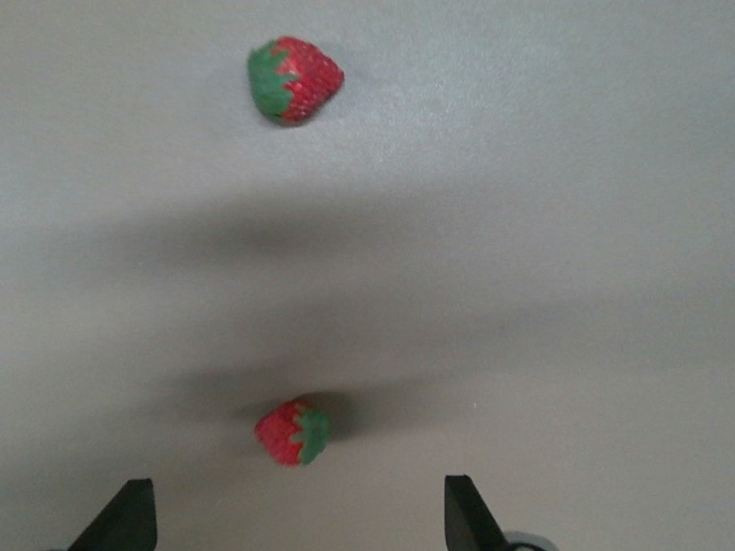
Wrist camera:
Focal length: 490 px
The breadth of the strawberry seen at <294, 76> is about 33 millimeters.
